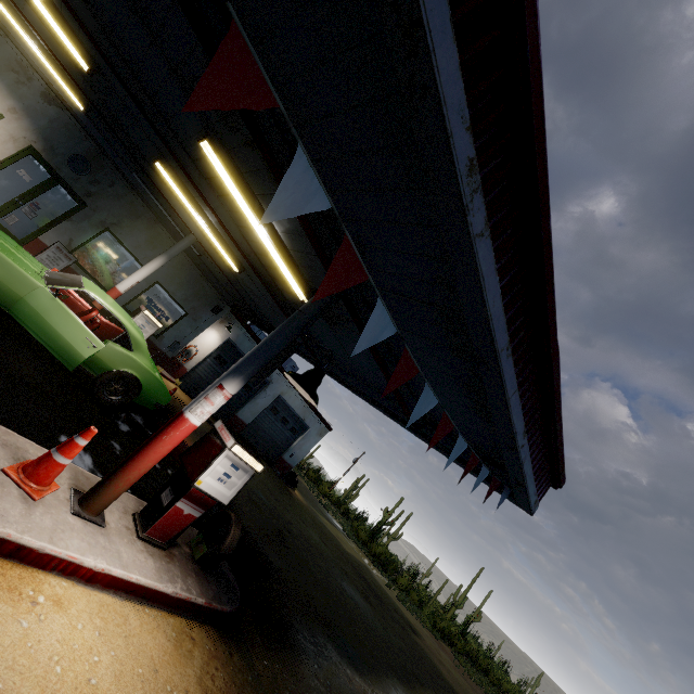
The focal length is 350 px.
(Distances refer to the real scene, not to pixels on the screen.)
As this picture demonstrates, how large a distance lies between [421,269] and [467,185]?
137 centimetres

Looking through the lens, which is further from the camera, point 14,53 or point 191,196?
point 14,53

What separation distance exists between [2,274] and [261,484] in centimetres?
1162

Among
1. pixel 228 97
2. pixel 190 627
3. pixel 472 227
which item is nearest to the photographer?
pixel 228 97

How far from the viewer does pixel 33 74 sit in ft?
32.2

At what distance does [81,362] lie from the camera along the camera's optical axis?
6.12 meters

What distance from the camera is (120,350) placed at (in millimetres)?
6980

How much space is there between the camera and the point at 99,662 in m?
2.76

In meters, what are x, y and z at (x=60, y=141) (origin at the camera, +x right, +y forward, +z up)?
(-8.73, 10.56, 6.25)

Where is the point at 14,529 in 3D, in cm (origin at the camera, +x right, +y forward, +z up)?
(-272, 284, -150)

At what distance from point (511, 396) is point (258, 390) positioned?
16609 millimetres

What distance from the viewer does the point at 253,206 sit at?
5352mm

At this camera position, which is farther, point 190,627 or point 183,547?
point 183,547

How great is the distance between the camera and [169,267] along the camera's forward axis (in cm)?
1340

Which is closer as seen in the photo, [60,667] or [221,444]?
[60,667]

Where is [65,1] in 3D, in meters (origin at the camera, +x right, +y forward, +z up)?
(-3.96, 4.89, 4.86)

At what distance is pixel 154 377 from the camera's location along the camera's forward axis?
24.7 ft

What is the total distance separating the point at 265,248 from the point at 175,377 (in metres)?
11.4

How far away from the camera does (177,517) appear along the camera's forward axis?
432cm

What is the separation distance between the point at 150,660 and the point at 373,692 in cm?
593

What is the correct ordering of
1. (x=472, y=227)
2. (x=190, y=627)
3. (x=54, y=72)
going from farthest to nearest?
(x=54, y=72) → (x=190, y=627) → (x=472, y=227)

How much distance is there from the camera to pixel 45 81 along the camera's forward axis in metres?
9.90

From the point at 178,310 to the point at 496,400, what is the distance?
1363cm
